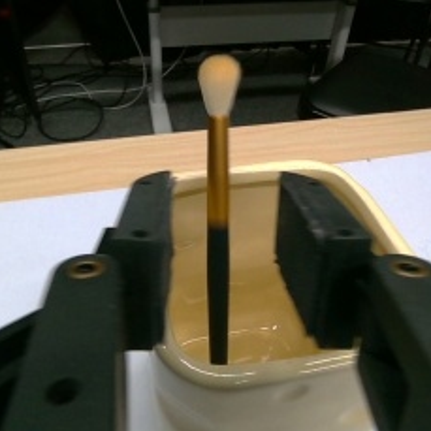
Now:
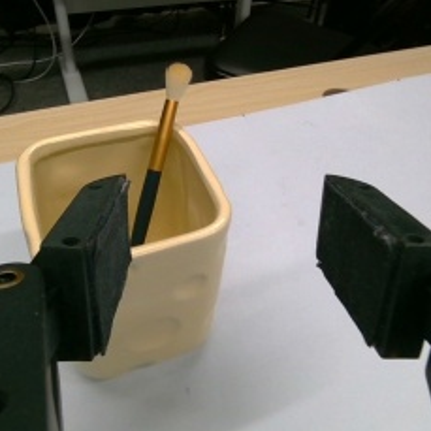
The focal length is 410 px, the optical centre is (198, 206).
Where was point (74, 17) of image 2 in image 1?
[167, 51]
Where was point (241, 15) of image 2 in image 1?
[335, 56]
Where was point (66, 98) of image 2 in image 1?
[151, 127]
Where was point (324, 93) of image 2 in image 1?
out of view
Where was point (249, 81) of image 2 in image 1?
[368, 122]
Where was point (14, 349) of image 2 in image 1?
on the gripper
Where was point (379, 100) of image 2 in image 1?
out of view
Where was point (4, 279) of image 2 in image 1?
on the gripper
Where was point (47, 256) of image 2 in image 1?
on the gripper
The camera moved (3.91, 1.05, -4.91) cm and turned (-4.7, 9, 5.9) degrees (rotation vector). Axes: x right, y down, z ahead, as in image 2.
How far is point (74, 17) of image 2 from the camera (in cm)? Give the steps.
Match in image 1: (167, 51)
Lens distortion: small
Without the rotation = (167, 51) rotated by (4.7, -9, -5.9) degrees = (80, 14)
Parallax in x = 80 - 74 = 6 px, too small to triangulate
Depth ~ 174.0 cm
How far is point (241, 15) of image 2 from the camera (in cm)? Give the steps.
Match in image 1: (335, 56)
Lens distortion: small
Without the rotation = (335, 56) rotated by (4.7, -9, -5.9) degrees = (252, 13)
Parallax in x = 252 - 241 = 11 px
Pixels from centre = 252 - 198 = 54 px
Depth = (focal length * move right - pixels from centre * move ahead) / parallax = (410 * 3.91 - 54 * (-4.91)) / 11 = (1603.1 - (-265.14)) / 11 = 1868.24 / 11 = 169.8 cm
